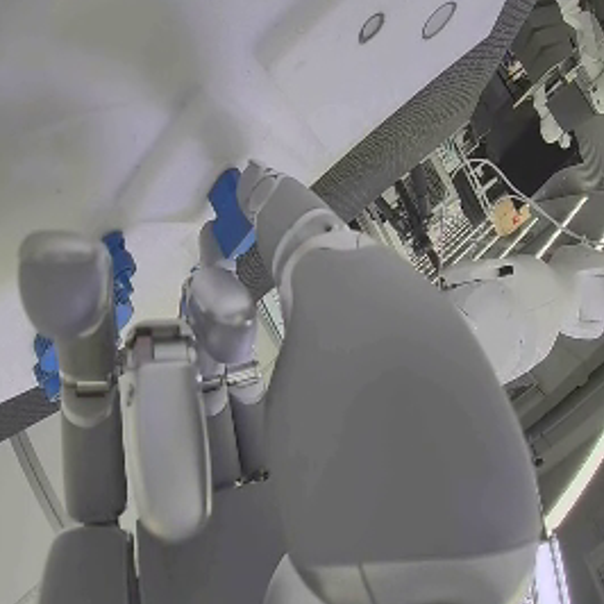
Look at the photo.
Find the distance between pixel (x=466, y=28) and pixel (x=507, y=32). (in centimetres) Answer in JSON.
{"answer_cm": 15.0}
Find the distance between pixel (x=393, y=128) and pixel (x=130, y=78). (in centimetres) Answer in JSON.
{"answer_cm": 27.0}
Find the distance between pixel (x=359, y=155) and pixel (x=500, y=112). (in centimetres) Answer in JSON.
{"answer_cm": 252.9}
